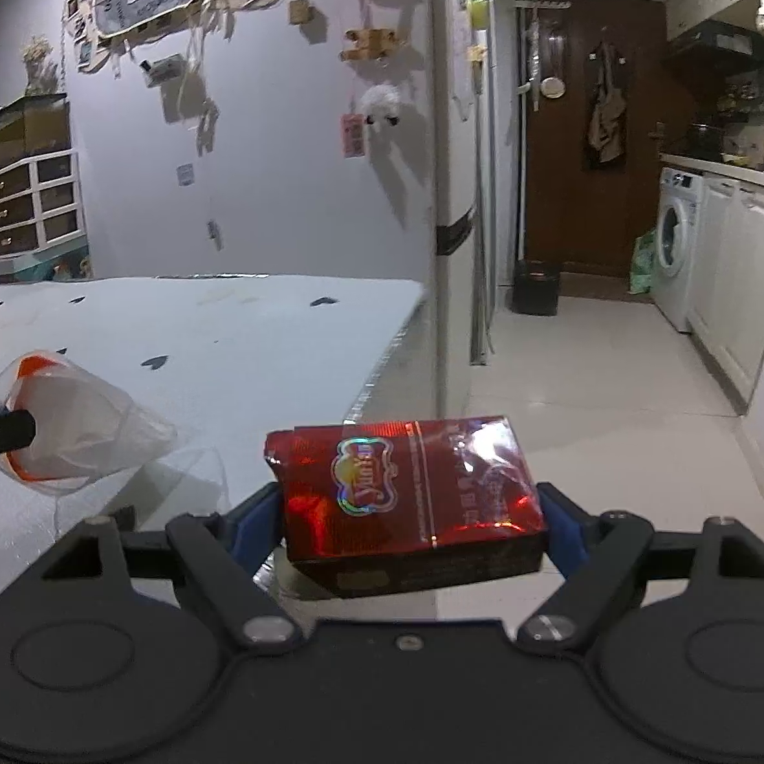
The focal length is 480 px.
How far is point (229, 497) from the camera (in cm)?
24.6
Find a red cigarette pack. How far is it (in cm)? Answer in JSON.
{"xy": [409, 493], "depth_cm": 12.4}
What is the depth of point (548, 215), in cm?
289.9
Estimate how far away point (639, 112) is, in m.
2.474
